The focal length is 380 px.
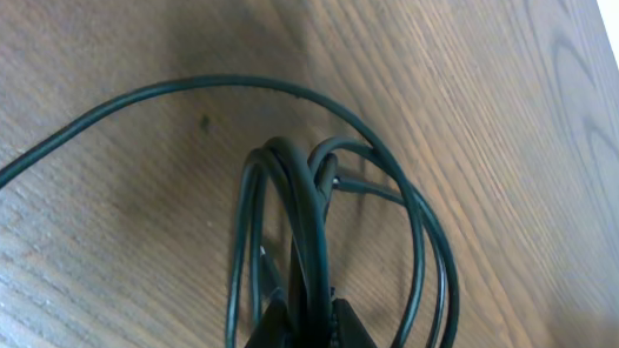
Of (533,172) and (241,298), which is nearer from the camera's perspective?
(241,298)

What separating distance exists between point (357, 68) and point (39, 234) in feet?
0.57

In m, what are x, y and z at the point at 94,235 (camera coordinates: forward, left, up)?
(0.150, 0.085, -0.025)

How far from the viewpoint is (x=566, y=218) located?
0.38 metres

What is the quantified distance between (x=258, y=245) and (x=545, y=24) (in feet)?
1.10

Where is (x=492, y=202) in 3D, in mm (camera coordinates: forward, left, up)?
(305, -147, -23)

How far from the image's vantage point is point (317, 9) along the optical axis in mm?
208

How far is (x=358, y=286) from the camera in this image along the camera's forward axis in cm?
22.7

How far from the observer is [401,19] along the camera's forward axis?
0.798 ft

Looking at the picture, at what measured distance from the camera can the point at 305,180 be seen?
0.316 feet

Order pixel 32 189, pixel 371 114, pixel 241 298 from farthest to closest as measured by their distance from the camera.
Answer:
pixel 371 114 → pixel 241 298 → pixel 32 189

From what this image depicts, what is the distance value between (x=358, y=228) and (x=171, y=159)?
0.11m

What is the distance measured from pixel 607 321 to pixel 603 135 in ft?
0.73

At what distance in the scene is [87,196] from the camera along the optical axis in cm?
14.8

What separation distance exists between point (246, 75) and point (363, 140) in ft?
0.26

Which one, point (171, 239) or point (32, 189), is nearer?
point (32, 189)

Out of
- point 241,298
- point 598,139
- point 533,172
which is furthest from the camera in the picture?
point 598,139

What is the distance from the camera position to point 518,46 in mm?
321

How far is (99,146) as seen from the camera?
0.15 m

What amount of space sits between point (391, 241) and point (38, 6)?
0.21m

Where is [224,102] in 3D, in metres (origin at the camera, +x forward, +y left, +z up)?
(0.179, 0.040, 0.033)

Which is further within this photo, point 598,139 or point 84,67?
point 598,139

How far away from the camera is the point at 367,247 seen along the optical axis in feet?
0.76
